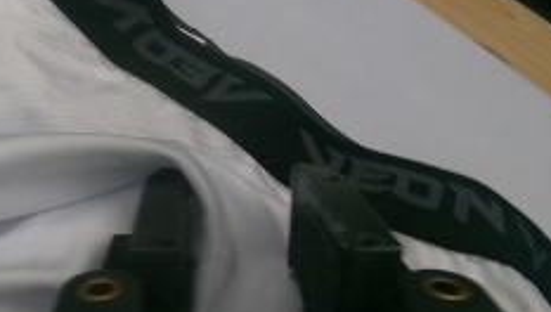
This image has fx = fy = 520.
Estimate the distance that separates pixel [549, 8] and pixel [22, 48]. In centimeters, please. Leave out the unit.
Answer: 187.1
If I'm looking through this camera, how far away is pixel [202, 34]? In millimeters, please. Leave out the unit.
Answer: 199
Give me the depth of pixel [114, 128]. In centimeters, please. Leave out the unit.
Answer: 14.5
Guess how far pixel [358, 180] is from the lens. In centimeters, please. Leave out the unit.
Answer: 17.1
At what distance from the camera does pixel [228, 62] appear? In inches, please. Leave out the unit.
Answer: 7.4
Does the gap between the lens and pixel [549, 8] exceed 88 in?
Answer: No.
